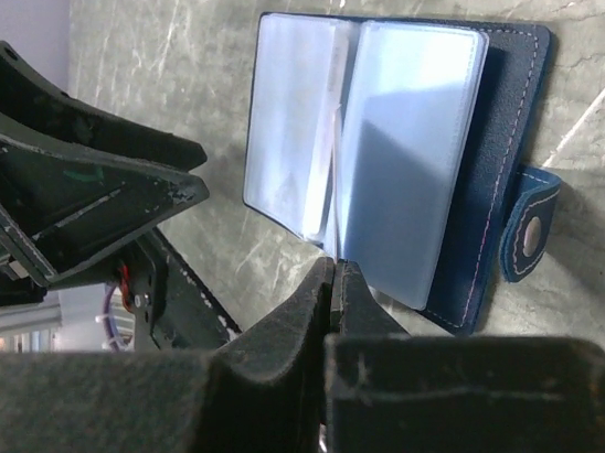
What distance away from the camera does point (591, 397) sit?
0.097 feet

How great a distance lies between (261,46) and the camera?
235mm

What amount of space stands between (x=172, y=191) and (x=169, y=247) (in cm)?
15.5

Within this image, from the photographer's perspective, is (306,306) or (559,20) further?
(559,20)

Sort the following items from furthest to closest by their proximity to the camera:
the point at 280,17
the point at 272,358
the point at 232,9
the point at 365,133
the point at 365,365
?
the point at 232,9, the point at 280,17, the point at 365,133, the point at 272,358, the point at 365,365

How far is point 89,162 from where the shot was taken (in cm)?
22.7

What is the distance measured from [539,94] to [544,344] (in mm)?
127

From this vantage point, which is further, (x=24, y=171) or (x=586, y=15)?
(x=24, y=171)

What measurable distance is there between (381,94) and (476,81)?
0.041m

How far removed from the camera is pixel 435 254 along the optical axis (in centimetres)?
15.9

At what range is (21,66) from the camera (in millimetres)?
268

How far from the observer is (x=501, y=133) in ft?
0.464

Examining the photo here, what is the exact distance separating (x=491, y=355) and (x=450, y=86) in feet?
0.421

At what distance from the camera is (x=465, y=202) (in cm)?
15.3

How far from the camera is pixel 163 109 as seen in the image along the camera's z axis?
380mm

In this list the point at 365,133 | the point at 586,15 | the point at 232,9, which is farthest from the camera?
the point at 232,9

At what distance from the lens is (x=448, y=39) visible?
143mm

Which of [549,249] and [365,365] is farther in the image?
[549,249]

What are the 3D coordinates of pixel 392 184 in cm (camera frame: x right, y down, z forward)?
(3.3, -1.5, 17.0)

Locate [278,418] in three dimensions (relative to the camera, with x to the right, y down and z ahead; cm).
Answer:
(-0.2, 2.0, 5.1)

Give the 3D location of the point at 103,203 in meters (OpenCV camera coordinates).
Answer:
(-0.094, -0.011, 0.239)

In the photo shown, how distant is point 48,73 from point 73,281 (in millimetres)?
339

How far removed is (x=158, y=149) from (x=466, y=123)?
0.203 m
